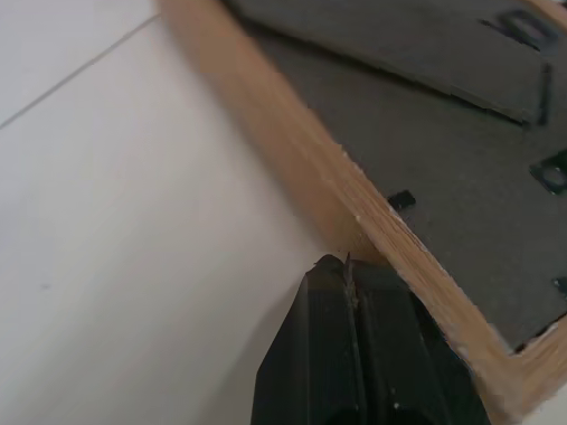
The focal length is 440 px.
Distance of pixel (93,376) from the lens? About 9.0 cm.
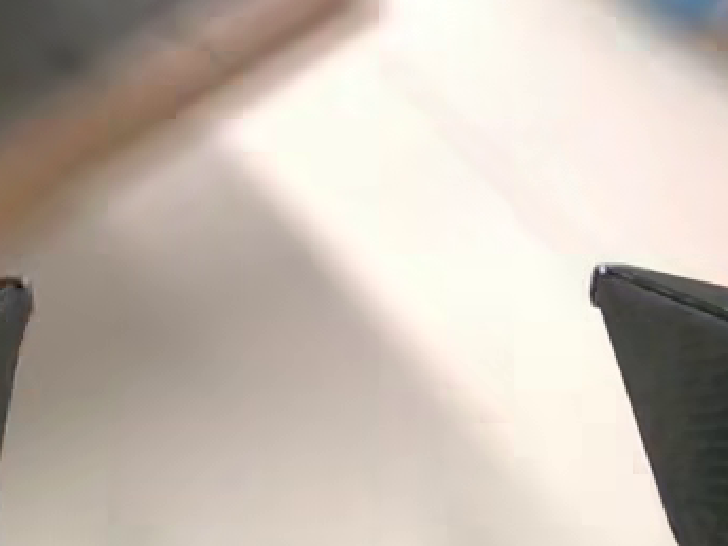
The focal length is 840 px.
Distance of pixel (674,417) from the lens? About 9.3 cm.
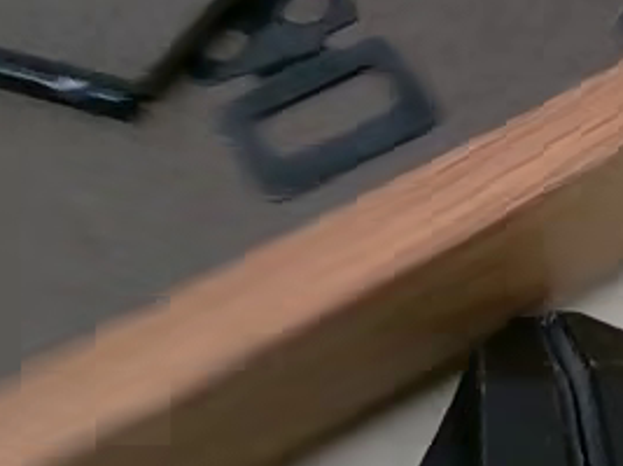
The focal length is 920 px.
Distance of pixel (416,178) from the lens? About 8.4 cm.
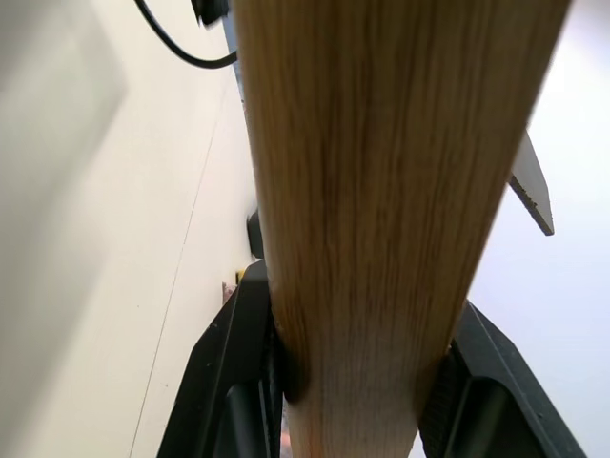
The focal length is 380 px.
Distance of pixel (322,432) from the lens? About 7.8 cm.
